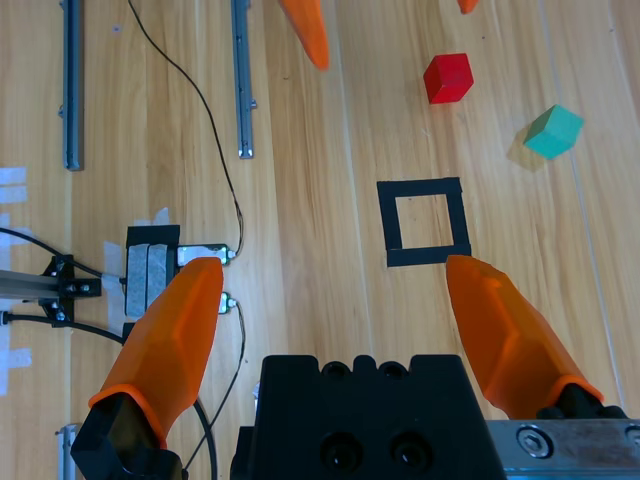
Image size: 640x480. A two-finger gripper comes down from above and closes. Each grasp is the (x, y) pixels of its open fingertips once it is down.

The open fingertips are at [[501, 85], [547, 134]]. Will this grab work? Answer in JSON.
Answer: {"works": false, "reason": "finger_hits_object"}

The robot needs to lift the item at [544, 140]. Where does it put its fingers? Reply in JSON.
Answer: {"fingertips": [[516, 119], [578, 150]]}

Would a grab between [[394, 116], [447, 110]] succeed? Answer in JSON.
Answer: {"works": false, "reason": "slips"}

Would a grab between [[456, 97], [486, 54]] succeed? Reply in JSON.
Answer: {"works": false, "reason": "finger_hits_object"}

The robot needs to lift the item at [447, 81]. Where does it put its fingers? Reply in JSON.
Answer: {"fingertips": [[415, 92], [475, 86]]}

